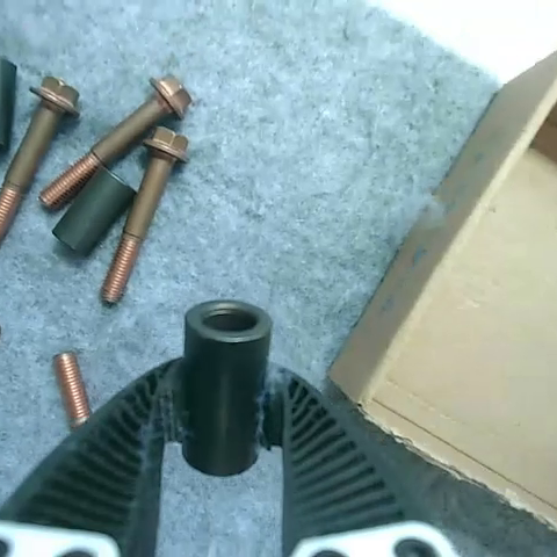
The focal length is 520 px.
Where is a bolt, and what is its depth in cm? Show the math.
Position in the image: (58, 98)
Edge pixels: (6, 233), (61, 81)
Apparent size = √((61 - 6)² + (233 - 81)²) = 162 px
Real size ≈ 6.6 cm
Depth = focal length · real size / apparent size = 520 · 6.6 / 162 = 21.2 cm
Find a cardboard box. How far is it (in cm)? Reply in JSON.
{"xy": [476, 351], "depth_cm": 23.4}
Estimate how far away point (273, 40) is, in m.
0.227
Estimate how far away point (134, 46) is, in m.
0.222
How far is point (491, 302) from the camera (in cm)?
23.4
